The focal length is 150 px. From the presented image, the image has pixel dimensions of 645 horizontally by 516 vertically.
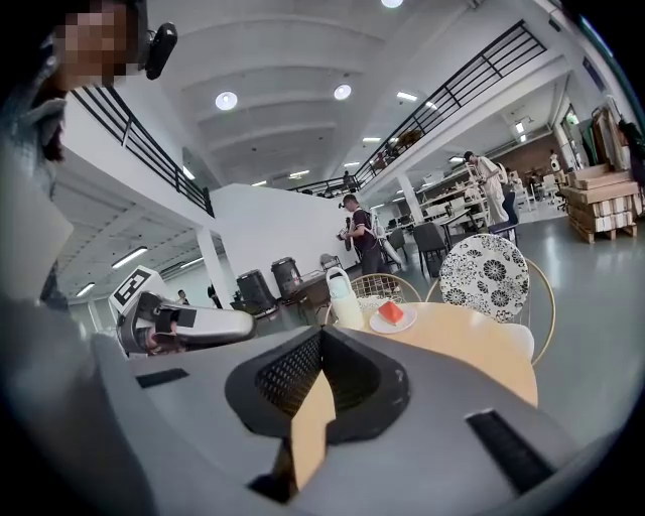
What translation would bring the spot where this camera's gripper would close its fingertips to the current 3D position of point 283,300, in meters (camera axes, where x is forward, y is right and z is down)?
(3.452, -0.931, 1.111)

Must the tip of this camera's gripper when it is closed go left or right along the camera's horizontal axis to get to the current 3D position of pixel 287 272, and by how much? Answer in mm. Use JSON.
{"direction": "left", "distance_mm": 772}

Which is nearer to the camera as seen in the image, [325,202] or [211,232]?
[211,232]

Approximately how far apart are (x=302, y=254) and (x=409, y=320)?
369.2cm

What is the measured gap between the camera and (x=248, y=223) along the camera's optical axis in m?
3.819

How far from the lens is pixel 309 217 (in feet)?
14.058

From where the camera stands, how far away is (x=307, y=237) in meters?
4.129

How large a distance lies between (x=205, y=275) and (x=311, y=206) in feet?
12.803

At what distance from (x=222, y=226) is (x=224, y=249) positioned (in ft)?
2.065

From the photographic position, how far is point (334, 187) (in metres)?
5.777

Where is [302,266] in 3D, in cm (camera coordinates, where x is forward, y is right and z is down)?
(393.8, -50.7, 35.3)

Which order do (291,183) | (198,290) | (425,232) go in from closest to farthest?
(425,232) → (198,290) → (291,183)

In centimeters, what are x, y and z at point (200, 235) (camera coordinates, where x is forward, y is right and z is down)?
(283.4, -269.4, -39.0)

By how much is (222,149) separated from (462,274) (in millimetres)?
5750

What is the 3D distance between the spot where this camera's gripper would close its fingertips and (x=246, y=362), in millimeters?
58

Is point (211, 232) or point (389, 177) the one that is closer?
point (211, 232)

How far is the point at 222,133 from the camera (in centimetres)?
314.4

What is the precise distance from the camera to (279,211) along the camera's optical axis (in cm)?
408.7

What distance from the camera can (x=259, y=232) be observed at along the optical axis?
383.8cm

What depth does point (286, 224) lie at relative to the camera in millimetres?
4052

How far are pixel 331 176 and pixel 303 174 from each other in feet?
4.275

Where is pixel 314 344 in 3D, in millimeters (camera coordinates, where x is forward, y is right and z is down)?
(94, -5, 62)

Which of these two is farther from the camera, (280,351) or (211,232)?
(211,232)

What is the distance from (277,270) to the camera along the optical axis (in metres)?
3.365

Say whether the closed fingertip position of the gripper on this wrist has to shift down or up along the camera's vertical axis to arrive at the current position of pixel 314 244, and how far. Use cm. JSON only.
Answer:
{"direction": "up", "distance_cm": 28.9}

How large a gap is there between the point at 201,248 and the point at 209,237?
0.303 metres

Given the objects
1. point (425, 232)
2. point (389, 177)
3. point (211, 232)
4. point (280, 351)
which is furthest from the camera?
point (389, 177)
